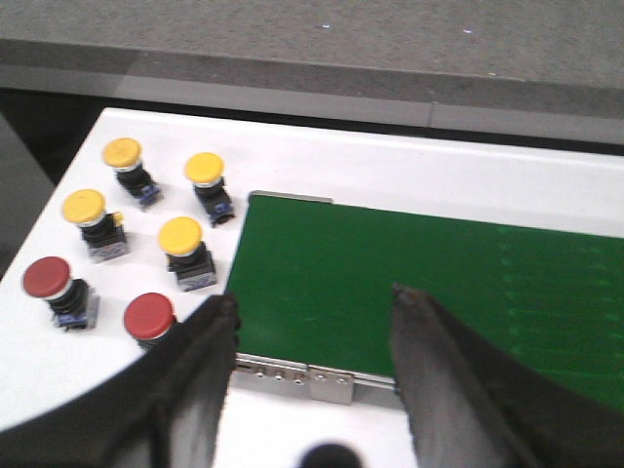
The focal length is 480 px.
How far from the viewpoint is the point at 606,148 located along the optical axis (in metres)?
0.560

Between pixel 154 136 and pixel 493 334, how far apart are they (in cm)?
44.0

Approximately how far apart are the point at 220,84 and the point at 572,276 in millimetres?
415

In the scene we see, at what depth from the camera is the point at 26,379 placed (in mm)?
413

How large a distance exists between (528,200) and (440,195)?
0.307 ft

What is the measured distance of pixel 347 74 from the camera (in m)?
0.518

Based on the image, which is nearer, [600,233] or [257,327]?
[257,327]

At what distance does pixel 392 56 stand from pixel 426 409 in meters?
0.474

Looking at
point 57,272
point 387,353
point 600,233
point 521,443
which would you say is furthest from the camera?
point 600,233

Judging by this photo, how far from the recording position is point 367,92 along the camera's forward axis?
0.535 m

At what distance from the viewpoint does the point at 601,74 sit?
19.43 inches

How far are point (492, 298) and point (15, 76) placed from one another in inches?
24.43

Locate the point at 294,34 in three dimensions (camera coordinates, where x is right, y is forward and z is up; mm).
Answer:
(-20, 546, 202)

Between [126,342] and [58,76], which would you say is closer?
[126,342]

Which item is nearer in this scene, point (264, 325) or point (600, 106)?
point (264, 325)

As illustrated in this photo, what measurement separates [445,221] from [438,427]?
34.5 centimetres

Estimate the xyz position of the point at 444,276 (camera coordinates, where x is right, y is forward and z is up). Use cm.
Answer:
(10.7, 39.1, -5.2)

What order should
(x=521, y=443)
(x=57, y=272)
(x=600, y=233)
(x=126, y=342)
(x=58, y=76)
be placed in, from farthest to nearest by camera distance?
1. (x=58, y=76)
2. (x=600, y=233)
3. (x=126, y=342)
4. (x=57, y=272)
5. (x=521, y=443)

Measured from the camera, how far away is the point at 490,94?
1.676ft

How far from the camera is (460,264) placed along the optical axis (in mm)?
396

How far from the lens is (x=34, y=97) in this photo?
648mm

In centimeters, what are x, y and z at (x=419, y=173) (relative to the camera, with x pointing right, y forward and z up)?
(12.2, 54.5, 4.5)

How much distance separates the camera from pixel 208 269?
1.453ft
